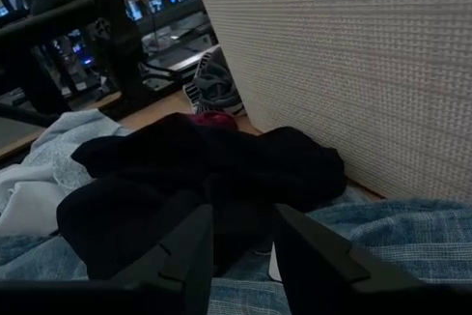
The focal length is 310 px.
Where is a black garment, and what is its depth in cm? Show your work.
Location: (183, 164)
Edge pixels: (61, 203), (344, 179)
Apparent size = √((344 - 61)² + (203 - 179)²) = 284 px
Actual size ≈ 20.7 cm
Depth = focal length × actual size / apparent size = 310 × 20.7 / 284 = 22.6 cm
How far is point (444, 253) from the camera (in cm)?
14.4
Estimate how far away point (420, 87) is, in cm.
19.3
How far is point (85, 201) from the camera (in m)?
0.19
